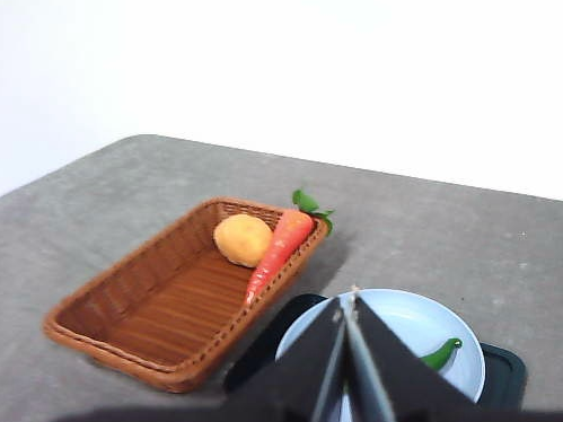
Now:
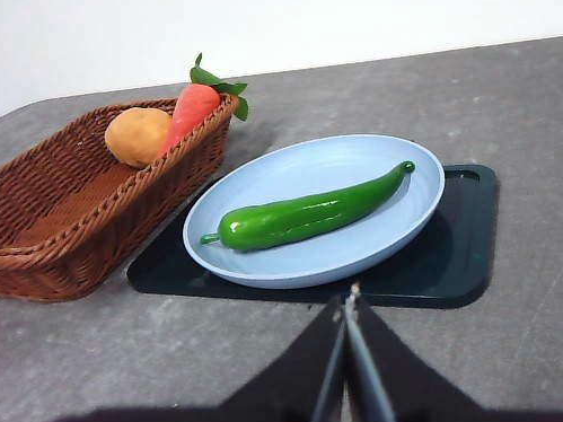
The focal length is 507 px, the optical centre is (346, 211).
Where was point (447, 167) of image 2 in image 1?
[487, 348]
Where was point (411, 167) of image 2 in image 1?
[459, 344]
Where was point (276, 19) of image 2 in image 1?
[365, 128]
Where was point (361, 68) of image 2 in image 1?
[429, 188]
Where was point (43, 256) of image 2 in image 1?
[177, 377]
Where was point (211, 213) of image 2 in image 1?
hidden
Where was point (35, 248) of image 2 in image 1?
[173, 369]
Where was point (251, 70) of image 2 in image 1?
[332, 159]
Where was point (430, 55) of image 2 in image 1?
[491, 193]
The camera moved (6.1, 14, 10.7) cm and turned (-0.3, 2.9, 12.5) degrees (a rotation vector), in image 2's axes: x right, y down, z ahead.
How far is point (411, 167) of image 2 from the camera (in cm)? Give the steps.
Match in image 1: (459, 344)
Lens distortion: small
Without the rotation = (459, 344) rotated by (0.3, -2.9, -12.5) degrees = (458, 315)
Parallax in y = 315 − 167 = 148 px
Pixels from centre = 315 − 211 = 104 px
Depth = (focal length × move down − pixels from centre × move ahead) / parallax = (507 × 14 − 104 × 10.7) / 148 = (7098 − 1112.8) / 148 = 5985.2 / 148 = 40.4 cm
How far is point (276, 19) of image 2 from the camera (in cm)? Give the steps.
Match in image 1: (365, 128)
Lens distortion: small
Without the rotation = (365, 128) rotated by (0.3, -2.9, -12.5) degrees = (321, 126)
Parallax in y = 126 − 19 = 107 px
Pixels from centre = 126 − 211 = -85 px
Depth = (focal length × move down − pixels from centre × move ahead) / parallax = (507 × 14 − (-85) × 10.7) / 107 = (7098 − (-909.5)) / 107 = 8007.5 / 107 = 74.8 cm
